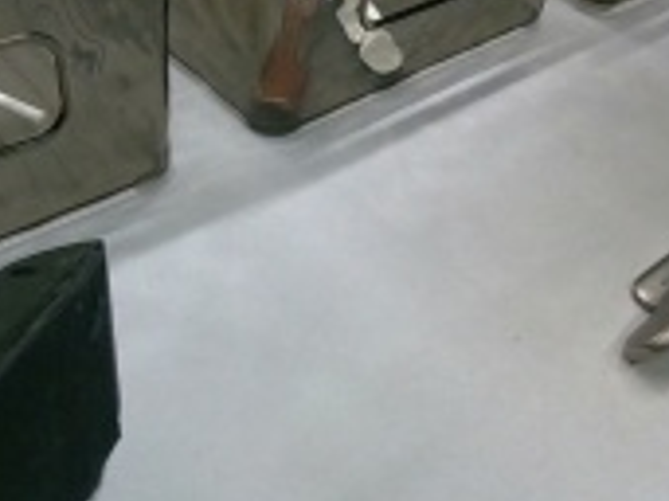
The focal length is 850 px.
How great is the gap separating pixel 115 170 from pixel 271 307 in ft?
0.202

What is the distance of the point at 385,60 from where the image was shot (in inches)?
11.51

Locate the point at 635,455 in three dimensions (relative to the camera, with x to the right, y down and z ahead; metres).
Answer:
(0.076, 0.051, 0.211)

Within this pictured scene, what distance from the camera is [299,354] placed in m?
0.220

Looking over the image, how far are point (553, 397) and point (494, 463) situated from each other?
27 millimetres

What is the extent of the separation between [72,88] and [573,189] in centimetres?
16.1

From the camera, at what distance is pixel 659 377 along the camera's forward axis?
22.9cm

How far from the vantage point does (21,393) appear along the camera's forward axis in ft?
0.245

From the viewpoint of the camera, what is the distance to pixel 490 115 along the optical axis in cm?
30.4

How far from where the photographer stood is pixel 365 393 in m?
0.215

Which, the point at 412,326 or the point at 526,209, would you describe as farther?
the point at 526,209

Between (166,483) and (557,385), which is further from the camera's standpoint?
(557,385)

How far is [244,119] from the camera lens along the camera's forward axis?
28.5 centimetres

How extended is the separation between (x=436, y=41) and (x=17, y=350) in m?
0.255

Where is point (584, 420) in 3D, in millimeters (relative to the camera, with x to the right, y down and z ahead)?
(64, 44, 217)

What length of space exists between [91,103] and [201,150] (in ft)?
0.173

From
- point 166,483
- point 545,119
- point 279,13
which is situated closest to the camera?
point 166,483

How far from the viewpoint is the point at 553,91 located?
1.048 feet

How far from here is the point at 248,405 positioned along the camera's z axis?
8.19 inches

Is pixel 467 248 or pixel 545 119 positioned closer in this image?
pixel 467 248

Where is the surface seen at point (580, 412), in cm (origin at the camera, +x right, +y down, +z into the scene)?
(6.4, 4.2, 21.9)

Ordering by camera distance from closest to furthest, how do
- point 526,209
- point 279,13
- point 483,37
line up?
point 279,13 → point 526,209 → point 483,37

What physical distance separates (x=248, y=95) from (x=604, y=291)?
0.127 m
